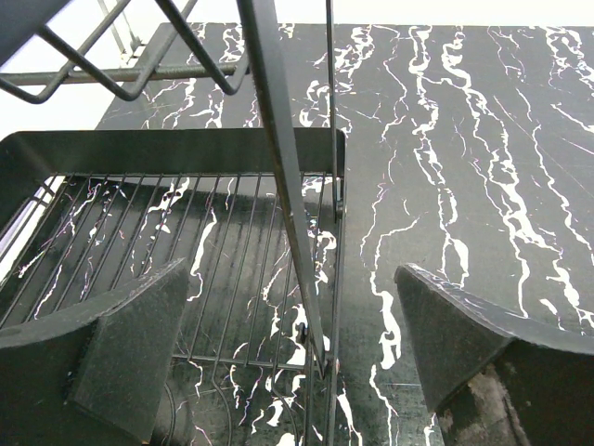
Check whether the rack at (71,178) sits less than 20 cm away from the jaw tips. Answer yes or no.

No

